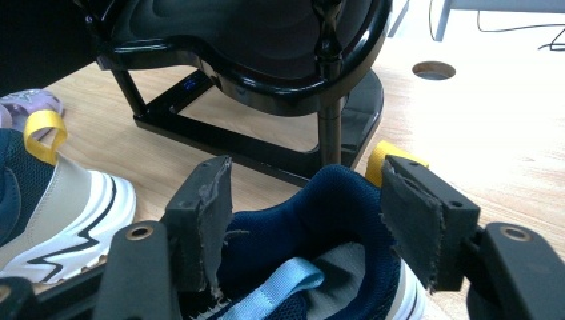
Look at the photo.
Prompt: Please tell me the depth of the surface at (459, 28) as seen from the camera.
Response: 175.7 cm.

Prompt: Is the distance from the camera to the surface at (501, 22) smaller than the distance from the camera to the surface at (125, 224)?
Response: Nope.

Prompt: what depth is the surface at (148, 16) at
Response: 27.9 cm.

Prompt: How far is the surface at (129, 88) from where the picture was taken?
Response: 32.2 cm.

